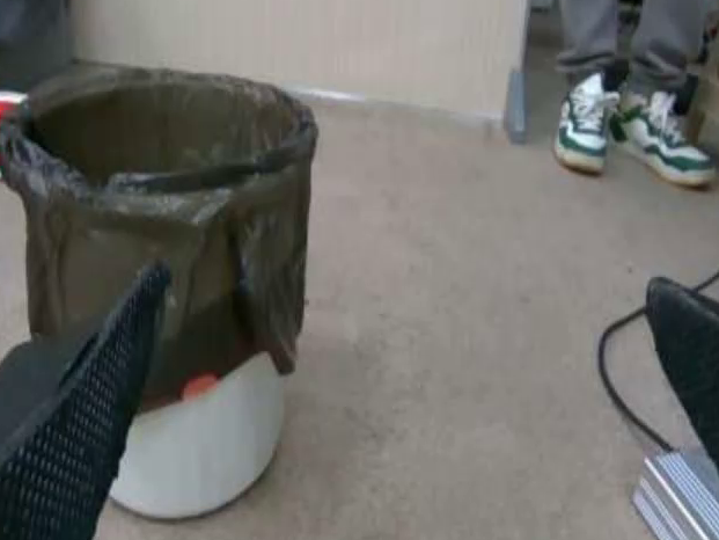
How far away from the viewer does the spot at pixel (459, 90) sit?
144.0 centimetres
Determine whether the spot at pixel (424, 167) is positioned at a distance of less than 79 centimetres from the camera. Write 1 for yes and 0 for no.
0
Range to the spot at pixel (361, 96)?
147.9 centimetres
Find the depth of the spot at pixel (323, 452).
56.4 centimetres
The spot at pixel (616, 261) — depth?
93.0 centimetres
